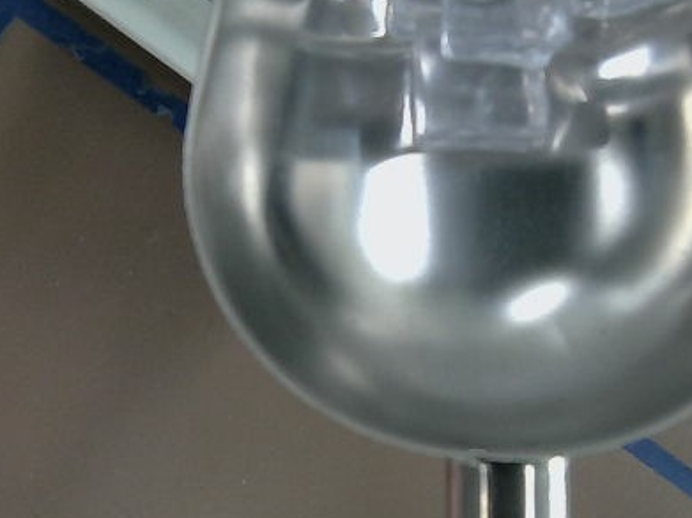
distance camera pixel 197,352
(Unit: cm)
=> ~31.5 centimeters
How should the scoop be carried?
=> Hold it by the handle and keep it level so nothing slides out.
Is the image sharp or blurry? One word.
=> Blurry
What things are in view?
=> Metal scoop, clear cubes, blue tape, brown surface, pale edge
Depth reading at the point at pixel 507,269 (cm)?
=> ~13.4 centimeters
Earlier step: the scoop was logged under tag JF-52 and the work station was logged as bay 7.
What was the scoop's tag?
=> The scoop's tag was JF-52.
